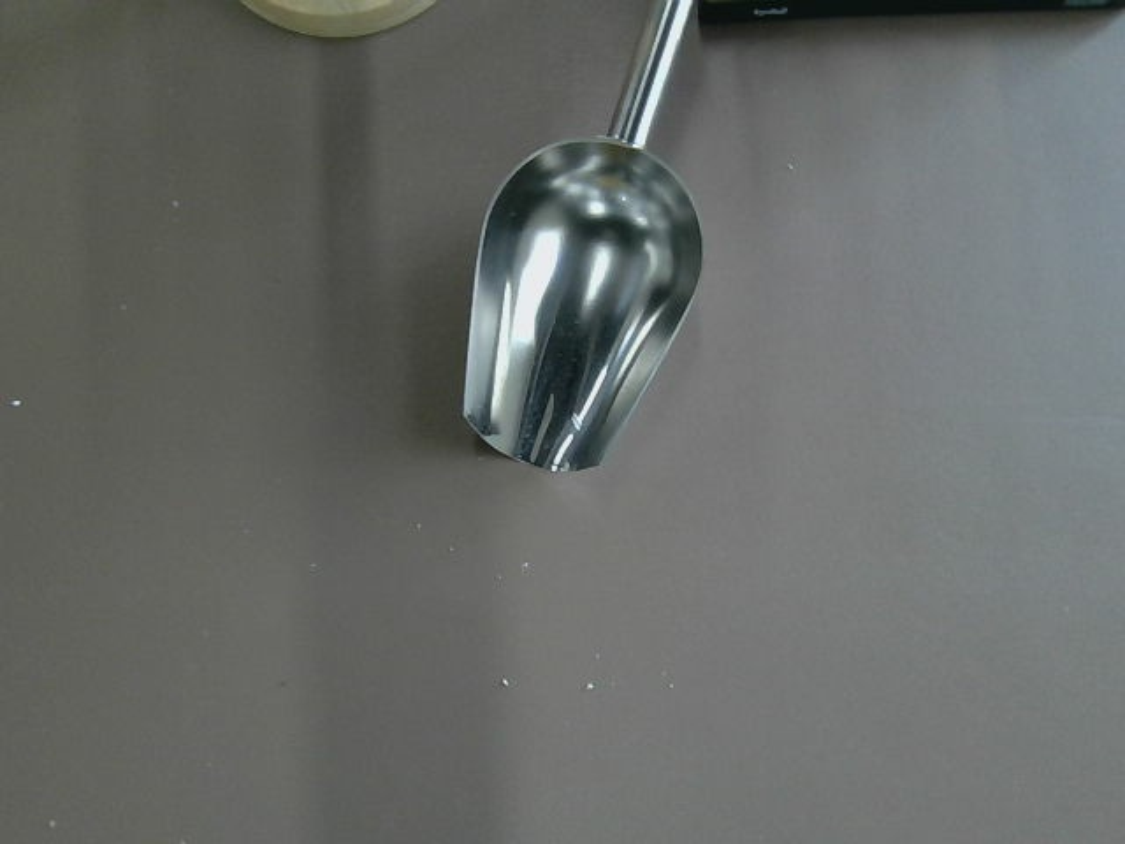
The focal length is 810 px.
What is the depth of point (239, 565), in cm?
39.1
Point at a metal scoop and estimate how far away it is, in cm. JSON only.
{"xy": [580, 334], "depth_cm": 35.9}
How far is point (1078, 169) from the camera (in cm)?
38.1
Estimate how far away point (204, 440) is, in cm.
39.5
